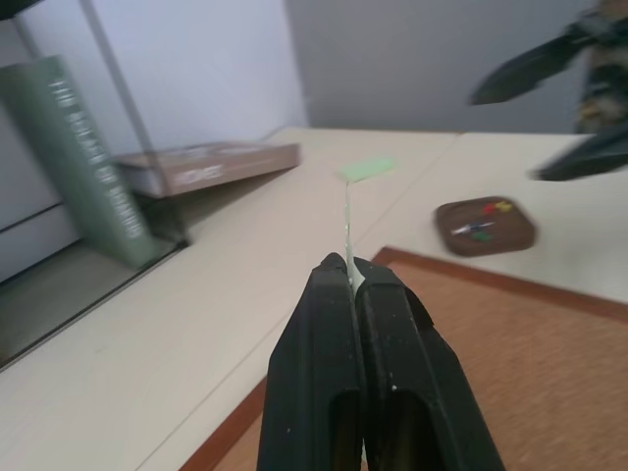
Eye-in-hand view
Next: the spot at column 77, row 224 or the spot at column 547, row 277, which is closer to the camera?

the spot at column 547, row 277

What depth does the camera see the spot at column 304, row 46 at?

roughly 852 millimeters

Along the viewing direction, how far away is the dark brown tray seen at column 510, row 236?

roughly 378 millimeters

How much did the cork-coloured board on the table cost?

Can't tell from the photo.

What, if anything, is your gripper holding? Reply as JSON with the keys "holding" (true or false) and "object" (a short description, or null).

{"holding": true, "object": "thin pale green strip, like a sheet seen edge-on"}

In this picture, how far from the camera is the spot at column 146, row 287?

roughly 448 millimeters

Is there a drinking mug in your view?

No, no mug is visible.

